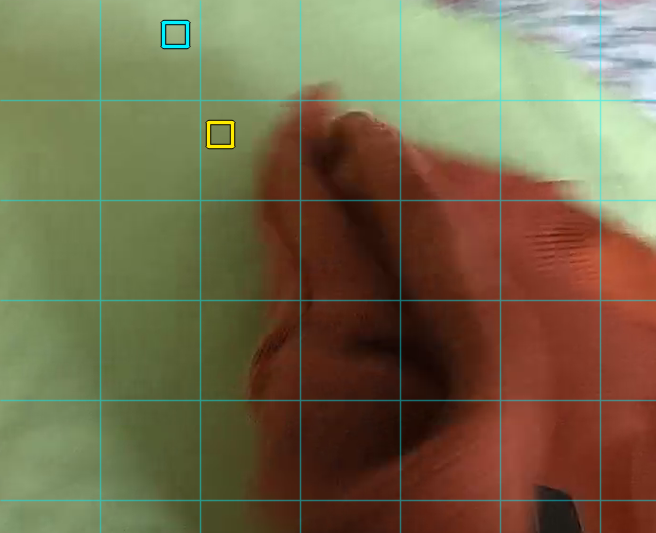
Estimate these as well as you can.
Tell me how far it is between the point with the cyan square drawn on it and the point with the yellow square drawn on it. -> 10.4 centimetres
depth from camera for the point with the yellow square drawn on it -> 32.8 centimetres
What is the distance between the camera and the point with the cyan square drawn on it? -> 37.2 centimetres
